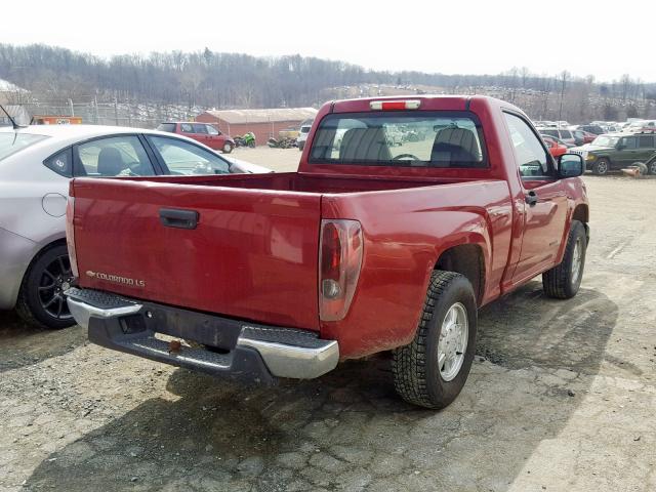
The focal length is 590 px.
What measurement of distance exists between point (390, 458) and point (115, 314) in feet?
5.23

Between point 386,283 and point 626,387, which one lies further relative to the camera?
point 626,387

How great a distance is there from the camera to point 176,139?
5.86 metres

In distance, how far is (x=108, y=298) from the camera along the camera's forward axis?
3.24 metres

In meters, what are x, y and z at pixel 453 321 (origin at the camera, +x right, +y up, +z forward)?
(0.75, -0.45, 3.53)

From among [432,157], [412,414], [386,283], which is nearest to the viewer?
[386,283]

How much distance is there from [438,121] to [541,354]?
1895 mm

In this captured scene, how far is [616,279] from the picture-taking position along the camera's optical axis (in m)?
6.59

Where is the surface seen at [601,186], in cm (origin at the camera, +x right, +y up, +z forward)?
(871, 191, 1881)

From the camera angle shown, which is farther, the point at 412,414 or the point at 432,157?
the point at 432,157

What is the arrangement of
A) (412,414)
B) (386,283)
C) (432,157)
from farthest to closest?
(432,157)
(412,414)
(386,283)

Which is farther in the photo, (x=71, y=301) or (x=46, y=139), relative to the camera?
(x=46, y=139)

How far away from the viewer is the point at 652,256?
25.7ft

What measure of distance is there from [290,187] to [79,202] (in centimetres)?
206

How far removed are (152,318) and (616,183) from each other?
19793 millimetres

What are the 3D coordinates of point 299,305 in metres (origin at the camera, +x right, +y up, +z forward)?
(-0.13, -0.27, 2.65)

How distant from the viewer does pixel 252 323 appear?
2797mm

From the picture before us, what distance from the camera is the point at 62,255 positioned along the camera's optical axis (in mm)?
4723

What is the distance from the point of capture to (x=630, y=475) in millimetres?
2848

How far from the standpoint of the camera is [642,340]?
465 cm

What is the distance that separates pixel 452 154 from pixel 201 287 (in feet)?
7.55

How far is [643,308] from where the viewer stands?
18.0 feet

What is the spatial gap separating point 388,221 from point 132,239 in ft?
4.38
